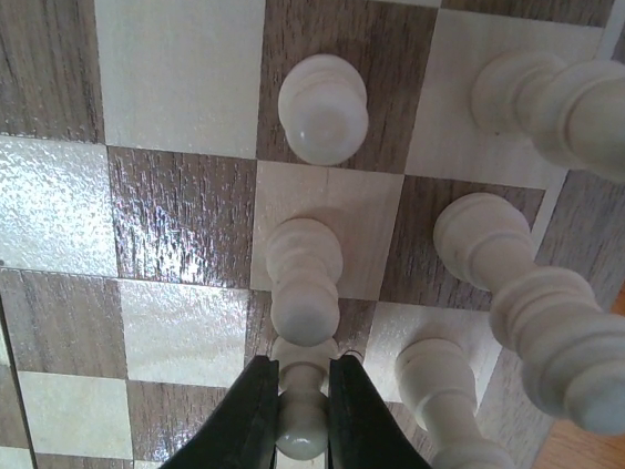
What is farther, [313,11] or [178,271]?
[178,271]

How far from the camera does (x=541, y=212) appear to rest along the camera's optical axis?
0.302 ft

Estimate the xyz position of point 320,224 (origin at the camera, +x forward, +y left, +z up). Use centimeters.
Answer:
(9.1, -0.2, 0.2)

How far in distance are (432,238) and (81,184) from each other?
0.075 metres

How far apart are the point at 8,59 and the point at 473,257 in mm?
93

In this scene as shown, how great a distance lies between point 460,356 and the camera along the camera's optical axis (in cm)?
10.4

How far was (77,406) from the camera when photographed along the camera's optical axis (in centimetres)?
11.4

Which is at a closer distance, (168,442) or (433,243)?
(433,243)

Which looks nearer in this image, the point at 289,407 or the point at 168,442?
the point at 289,407

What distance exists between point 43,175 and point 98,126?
16mm

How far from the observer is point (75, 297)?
9.9cm

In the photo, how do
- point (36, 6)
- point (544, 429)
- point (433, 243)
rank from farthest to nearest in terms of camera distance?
point (544, 429) → point (433, 243) → point (36, 6)

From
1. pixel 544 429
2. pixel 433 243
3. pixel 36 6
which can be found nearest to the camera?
pixel 36 6

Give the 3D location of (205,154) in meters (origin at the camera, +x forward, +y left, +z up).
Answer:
(0.085, 0.021, 0.016)

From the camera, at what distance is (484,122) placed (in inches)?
3.16

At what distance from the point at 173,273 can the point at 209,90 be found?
0.135 ft

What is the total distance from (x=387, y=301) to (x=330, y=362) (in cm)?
2.2

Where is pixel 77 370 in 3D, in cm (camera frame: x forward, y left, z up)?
(10.9, 6.0, -3.5)

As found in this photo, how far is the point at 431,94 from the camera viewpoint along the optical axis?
0.081m

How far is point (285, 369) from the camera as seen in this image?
3.63 inches

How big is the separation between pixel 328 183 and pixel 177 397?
7.0 centimetres

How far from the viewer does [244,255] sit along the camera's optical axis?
0.313 feet

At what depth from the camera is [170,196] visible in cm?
8.9
